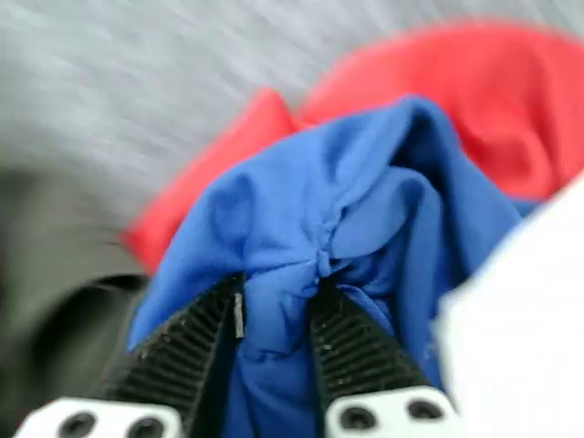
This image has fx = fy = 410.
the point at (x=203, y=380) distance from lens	8.4 cm.
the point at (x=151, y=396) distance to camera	8.0 cm.
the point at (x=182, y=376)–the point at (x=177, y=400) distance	0.6 cm.
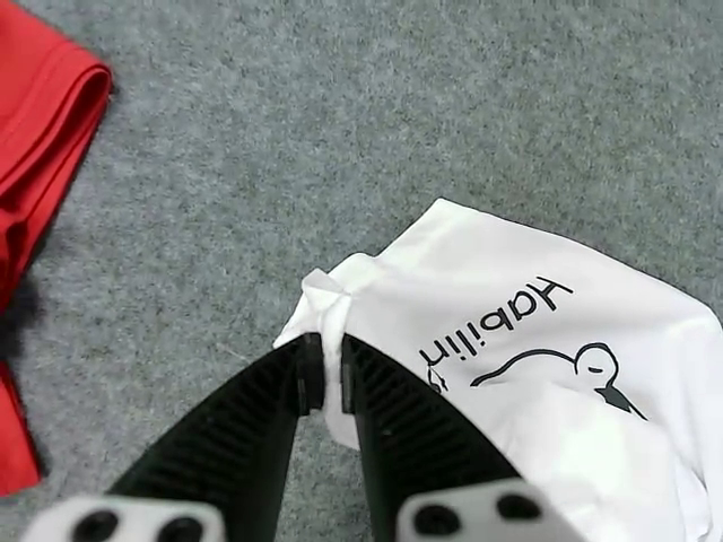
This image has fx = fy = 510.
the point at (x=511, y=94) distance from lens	26.5 cm.
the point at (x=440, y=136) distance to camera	25.8 cm.
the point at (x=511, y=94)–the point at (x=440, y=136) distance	4.4 cm.
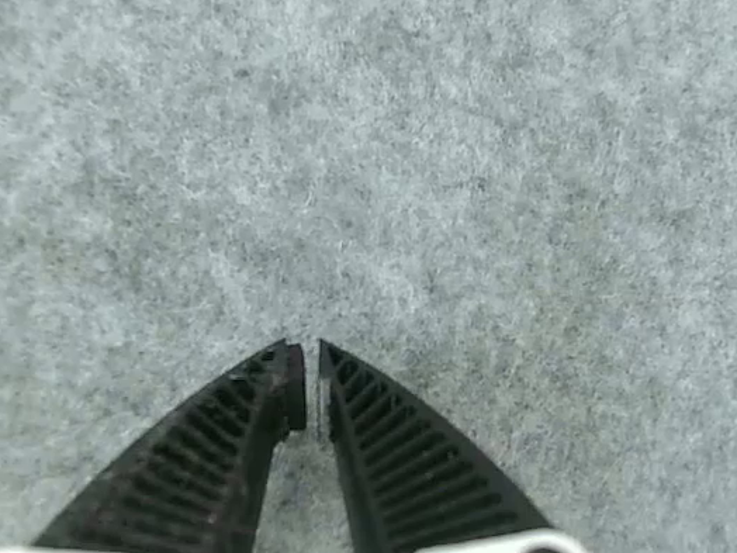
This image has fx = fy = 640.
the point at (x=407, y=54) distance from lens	15.7 cm.
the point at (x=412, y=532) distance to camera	8.4 cm.
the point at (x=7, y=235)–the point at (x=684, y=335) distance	16.4 cm.
